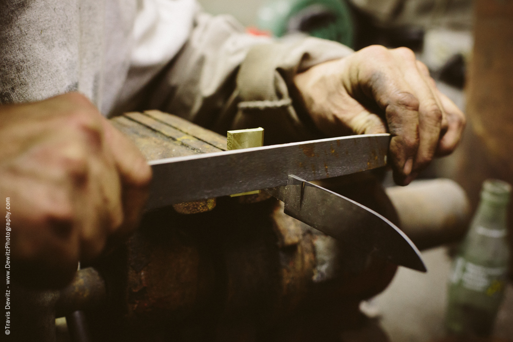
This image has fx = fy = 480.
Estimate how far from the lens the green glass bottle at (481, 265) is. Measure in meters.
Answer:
Roughly 0.555 m.
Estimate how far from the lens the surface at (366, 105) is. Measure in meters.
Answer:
Roughly 0.315 m.
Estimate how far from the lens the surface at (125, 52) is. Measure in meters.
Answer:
Roughly 0.357 m.
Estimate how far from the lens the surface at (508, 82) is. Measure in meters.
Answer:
Roughly 0.623 m.
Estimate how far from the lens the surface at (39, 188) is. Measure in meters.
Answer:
Roughly 0.179 m.
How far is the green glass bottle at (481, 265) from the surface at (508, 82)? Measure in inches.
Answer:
About 9.6 in apart.
